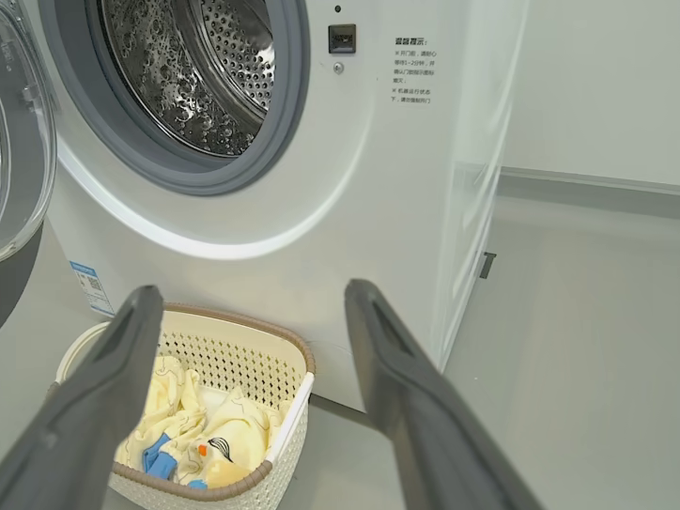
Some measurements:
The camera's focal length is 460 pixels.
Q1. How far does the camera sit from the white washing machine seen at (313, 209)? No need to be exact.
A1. 466 millimetres

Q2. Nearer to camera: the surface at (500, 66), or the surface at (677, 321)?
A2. The surface at (500, 66)

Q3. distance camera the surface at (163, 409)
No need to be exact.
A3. 549 millimetres

